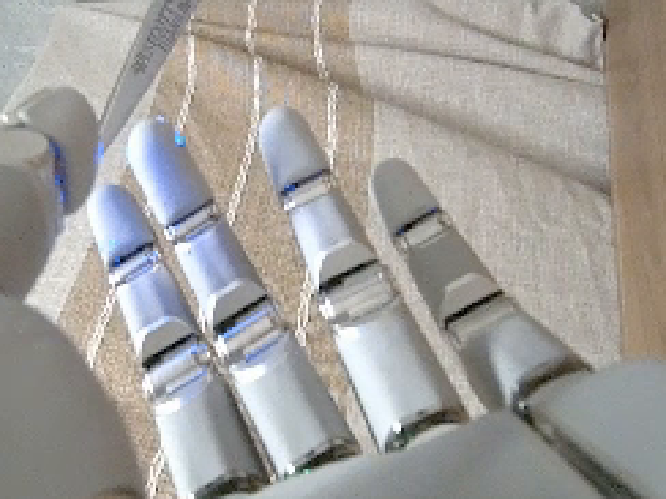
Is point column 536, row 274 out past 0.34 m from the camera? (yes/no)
yes
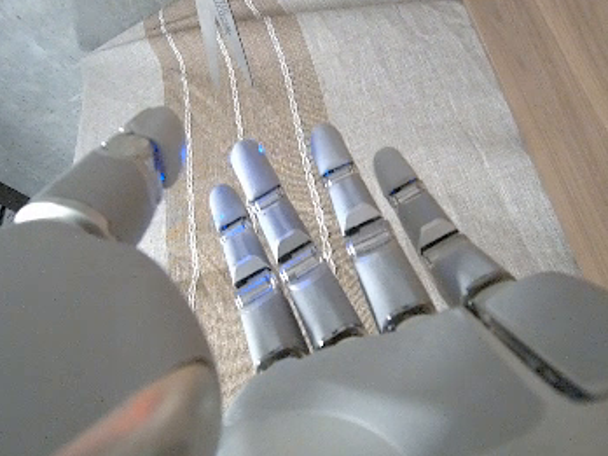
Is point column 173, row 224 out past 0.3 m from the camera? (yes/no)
yes
